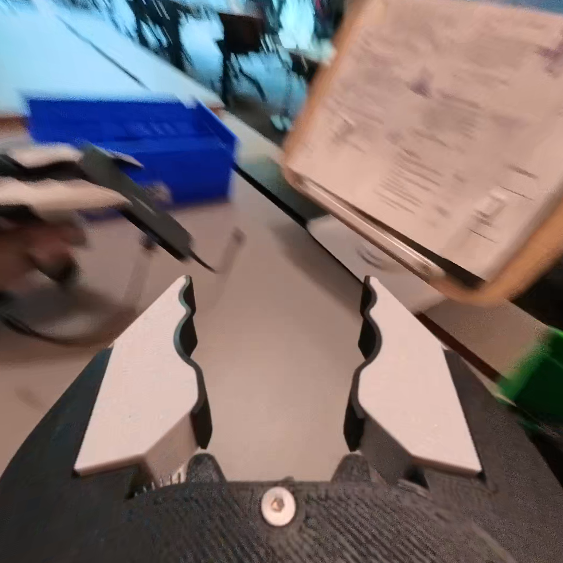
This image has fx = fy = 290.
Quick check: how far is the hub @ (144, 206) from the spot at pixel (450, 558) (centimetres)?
27.3
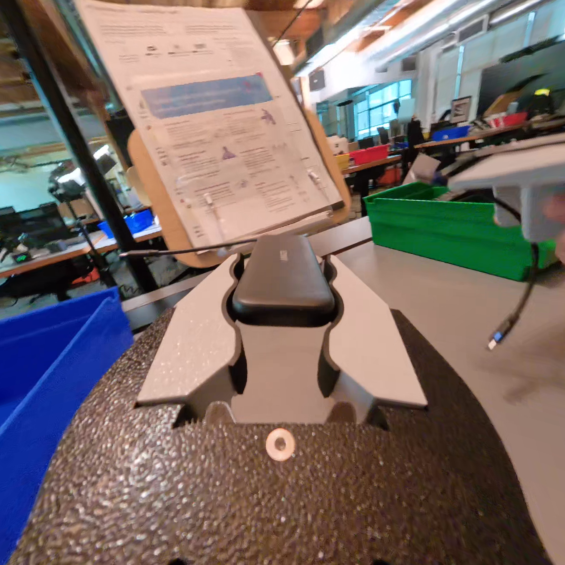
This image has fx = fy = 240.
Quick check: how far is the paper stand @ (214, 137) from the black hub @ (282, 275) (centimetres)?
38.1
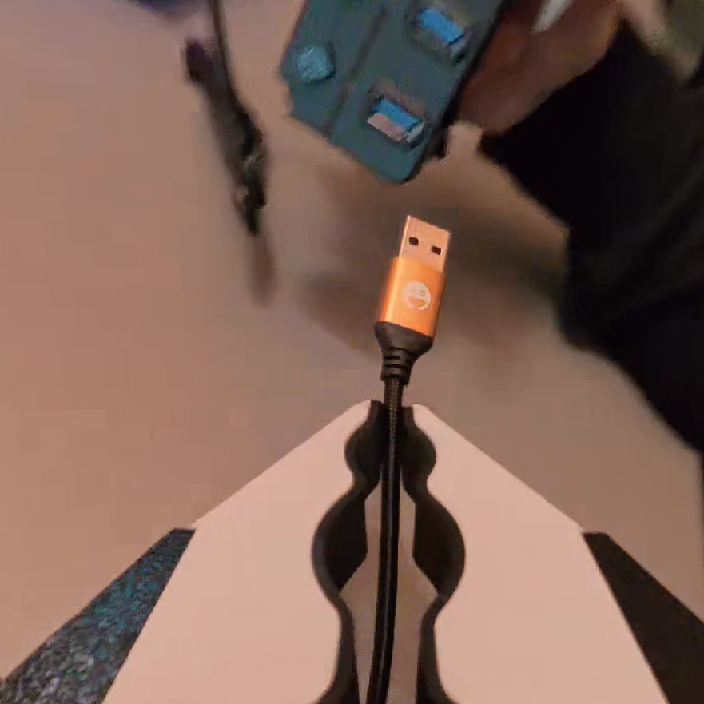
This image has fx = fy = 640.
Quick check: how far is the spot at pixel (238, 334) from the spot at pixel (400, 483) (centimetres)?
12.9
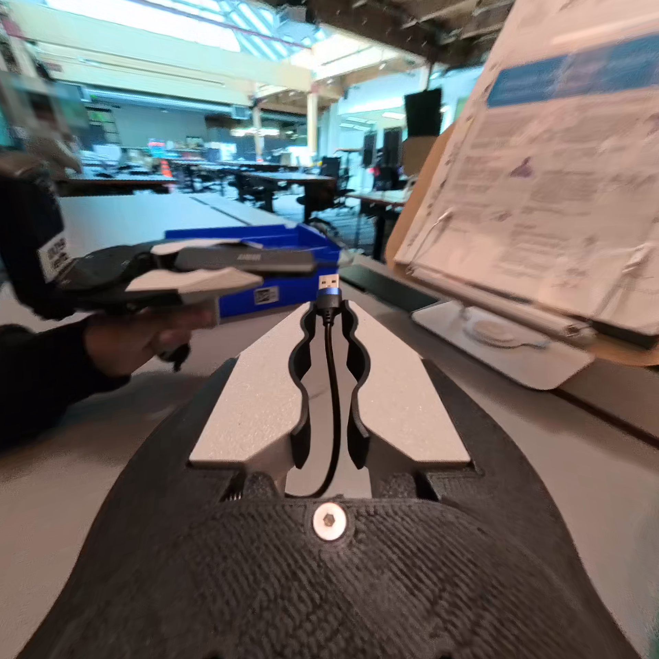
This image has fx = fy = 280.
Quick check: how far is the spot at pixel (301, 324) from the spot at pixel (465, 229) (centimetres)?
33.4
